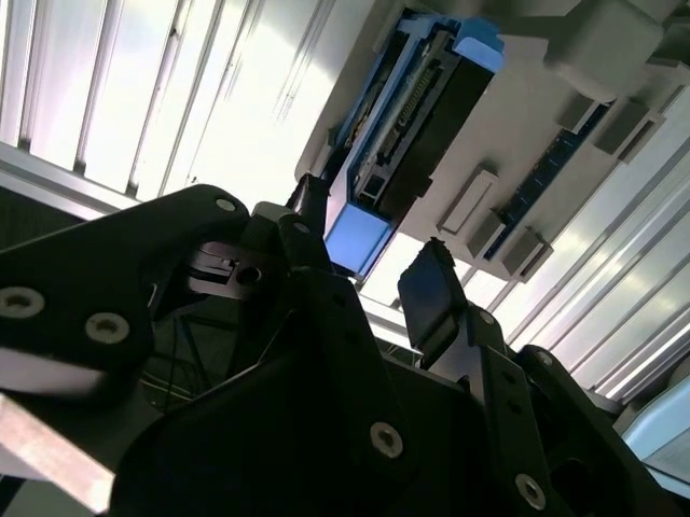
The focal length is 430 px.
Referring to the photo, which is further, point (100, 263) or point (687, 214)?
point (687, 214)

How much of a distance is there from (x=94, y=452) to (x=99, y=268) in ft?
0.096

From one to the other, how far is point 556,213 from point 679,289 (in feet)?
0.509

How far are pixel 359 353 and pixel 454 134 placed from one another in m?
0.107

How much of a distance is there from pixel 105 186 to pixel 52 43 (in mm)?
101

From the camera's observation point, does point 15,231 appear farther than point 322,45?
Yes

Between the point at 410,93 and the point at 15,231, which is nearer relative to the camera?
the point at 410,93

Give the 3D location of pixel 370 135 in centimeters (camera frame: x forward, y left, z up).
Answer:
(19.0, -1.2, 5.4)

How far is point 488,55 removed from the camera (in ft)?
0.440

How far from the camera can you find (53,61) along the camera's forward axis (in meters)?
0.287

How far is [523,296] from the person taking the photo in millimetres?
385

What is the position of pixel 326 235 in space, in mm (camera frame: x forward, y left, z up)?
(176, 7, 9)

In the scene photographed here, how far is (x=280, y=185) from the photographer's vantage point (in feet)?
1.090

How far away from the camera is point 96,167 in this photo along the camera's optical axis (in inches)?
12.76

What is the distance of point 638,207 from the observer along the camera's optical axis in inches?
13.46

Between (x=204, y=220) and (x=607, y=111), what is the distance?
0.909 ft

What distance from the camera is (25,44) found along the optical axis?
0.926ft

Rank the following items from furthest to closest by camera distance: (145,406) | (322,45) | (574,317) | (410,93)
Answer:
(574,317) > (322,45) > (410,93) > (145,406)

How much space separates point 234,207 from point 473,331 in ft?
0.224

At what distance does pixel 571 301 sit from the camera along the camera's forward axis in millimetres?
387

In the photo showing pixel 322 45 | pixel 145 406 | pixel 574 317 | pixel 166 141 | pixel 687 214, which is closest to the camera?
pixel 145 406

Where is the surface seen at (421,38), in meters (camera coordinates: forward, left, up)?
(0.170, -0.031, 0.087)

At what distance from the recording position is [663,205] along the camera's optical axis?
1.118ft
